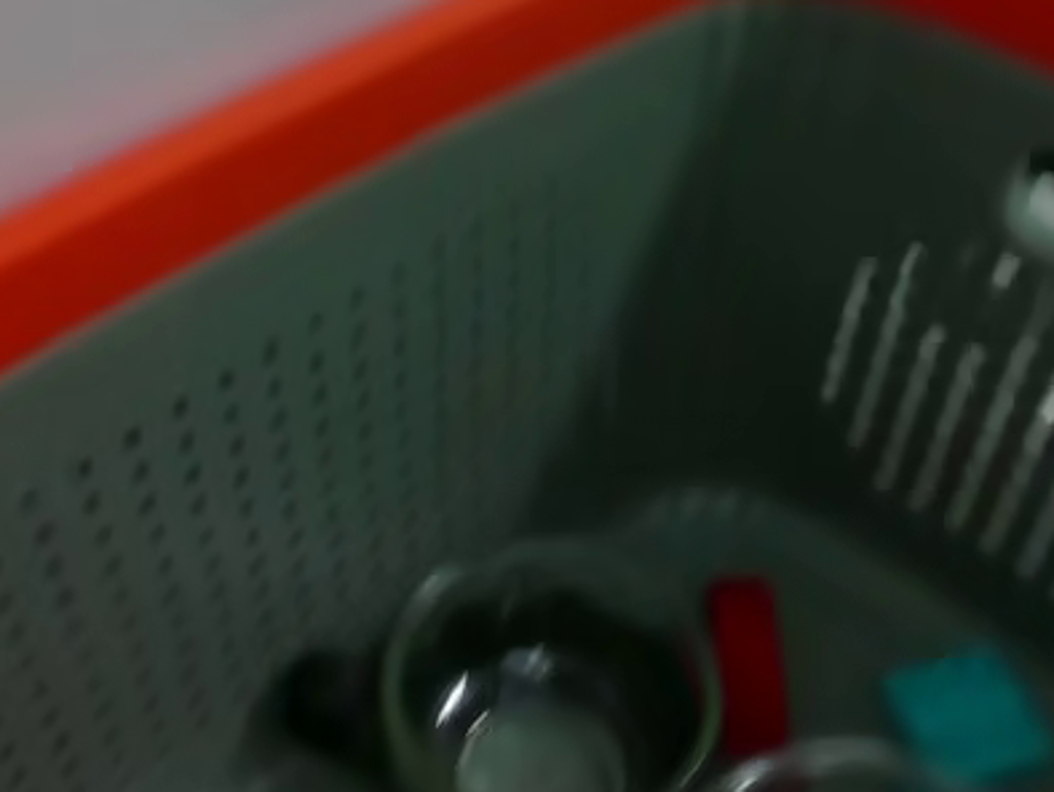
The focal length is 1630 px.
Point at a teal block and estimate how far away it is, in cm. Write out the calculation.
Pixel: (967, 710)
Edges: (948, 655), (991, 782)
Apparent size = √((991 − 948)² + (782 − 655)²) = 134 px
Actual size ≈ 3.3 cm
Depth = focal length × actual size ÷ apparent size = 1630 × 3.3 ÷ 134 = 40.1 cm
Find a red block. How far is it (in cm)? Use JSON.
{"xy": [747, 662], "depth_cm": 40.2}
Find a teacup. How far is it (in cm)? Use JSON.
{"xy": [536, 731], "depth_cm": 39.6}
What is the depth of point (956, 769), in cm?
38.6
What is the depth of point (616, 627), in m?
0.400
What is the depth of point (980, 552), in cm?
40.5
